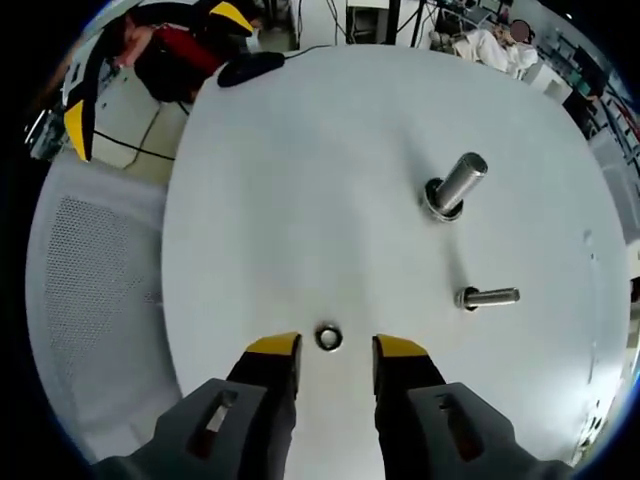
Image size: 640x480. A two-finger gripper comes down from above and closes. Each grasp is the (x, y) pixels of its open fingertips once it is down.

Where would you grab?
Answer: [[435, 170], [474, 203]]

